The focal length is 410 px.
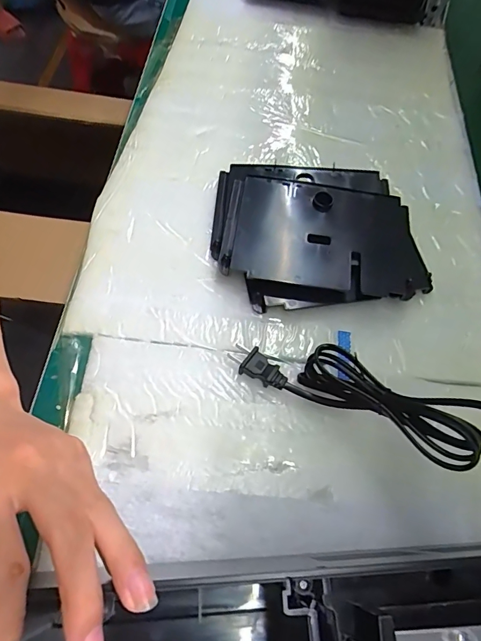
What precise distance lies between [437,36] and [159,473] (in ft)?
2.33

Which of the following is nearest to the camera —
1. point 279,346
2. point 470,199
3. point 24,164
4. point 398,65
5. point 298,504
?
point 298,504

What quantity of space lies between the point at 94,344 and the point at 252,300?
0.493 ft

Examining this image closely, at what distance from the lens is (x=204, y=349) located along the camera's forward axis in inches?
14.64

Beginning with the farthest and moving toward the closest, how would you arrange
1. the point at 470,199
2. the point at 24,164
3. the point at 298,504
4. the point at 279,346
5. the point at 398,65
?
the point at 24,164
the point at 398,65
the point at 470,199
the point at 279,346
the point at 298,504

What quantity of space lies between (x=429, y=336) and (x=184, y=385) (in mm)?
232

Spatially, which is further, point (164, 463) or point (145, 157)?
point (145, 157)

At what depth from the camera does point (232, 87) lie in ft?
1.79

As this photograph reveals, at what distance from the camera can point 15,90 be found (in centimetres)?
101.8

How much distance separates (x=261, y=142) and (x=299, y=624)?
1.567 ft

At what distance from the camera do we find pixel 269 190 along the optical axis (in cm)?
42.8

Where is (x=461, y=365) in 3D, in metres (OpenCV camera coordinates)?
(0.201, 0.041, 0.374)

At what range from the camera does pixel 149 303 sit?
38.7cm

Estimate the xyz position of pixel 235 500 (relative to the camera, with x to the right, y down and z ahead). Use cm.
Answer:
(-0.4, 13.9, 31.8)

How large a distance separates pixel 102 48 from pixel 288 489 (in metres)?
1.21

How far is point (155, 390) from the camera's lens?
35.3 centimetres

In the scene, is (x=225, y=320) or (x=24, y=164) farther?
(x=24, y=164)

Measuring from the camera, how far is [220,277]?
0.41m

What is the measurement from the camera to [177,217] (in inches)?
17.25

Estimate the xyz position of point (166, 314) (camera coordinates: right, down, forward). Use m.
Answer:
(-0.069, -0.005, 0.383)

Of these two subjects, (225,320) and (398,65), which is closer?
(225,320)

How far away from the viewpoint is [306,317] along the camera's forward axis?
15.23 inches

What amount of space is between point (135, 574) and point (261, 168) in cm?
38.8
